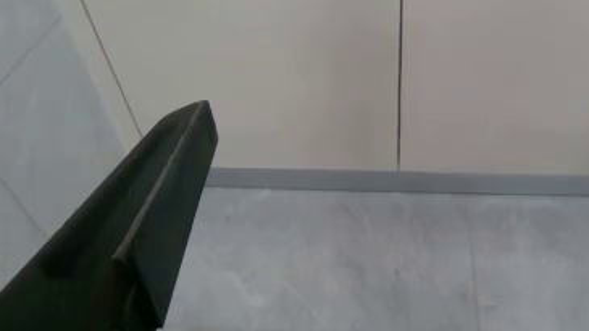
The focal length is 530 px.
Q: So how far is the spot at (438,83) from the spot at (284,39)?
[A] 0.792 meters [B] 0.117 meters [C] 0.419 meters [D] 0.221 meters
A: D
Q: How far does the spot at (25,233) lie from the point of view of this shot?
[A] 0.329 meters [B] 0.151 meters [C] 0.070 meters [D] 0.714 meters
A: D
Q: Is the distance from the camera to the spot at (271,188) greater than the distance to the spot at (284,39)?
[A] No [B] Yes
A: B
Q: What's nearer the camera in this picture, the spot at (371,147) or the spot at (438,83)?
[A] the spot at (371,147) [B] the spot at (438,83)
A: B
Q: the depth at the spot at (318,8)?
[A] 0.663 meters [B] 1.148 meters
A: A
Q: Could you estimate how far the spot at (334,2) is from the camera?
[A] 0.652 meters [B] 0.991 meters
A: A
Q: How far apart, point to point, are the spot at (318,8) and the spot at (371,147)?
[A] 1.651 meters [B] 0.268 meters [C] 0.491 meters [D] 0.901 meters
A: B
